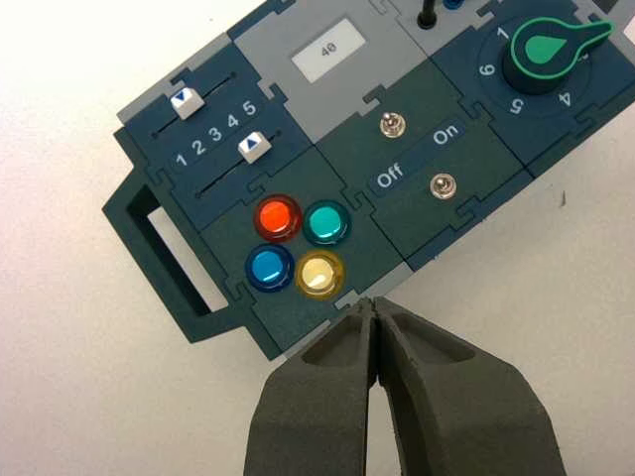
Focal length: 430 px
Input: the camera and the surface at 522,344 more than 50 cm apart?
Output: No.
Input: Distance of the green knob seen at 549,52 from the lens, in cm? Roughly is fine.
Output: 25 cm from the camera.
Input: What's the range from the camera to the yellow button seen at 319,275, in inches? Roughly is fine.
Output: Close to 10 in.
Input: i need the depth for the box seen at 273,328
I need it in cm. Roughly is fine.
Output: Somewhere near 27 cm.
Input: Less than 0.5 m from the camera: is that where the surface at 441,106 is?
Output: Yes.
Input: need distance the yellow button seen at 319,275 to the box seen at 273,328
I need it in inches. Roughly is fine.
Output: Just about 2 in.
